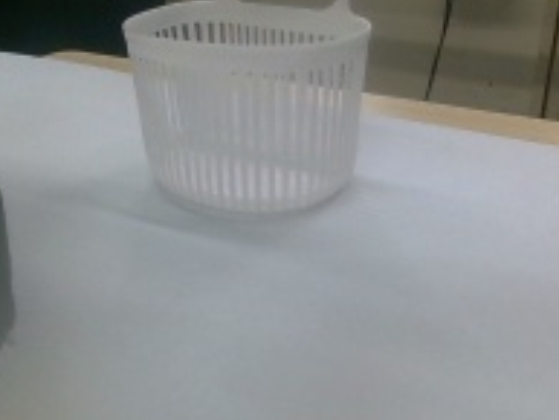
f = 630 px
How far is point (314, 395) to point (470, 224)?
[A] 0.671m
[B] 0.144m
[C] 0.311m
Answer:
B
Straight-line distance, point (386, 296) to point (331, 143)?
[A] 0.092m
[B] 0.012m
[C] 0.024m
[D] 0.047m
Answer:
A
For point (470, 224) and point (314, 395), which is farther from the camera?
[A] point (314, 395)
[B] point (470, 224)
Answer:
B
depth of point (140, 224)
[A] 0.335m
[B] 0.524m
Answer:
A
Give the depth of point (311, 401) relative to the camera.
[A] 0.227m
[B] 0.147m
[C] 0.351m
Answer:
A
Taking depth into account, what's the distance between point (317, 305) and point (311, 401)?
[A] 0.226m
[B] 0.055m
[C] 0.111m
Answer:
B
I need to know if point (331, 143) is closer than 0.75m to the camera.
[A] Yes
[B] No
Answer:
A
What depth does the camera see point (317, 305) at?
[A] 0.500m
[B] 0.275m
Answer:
B
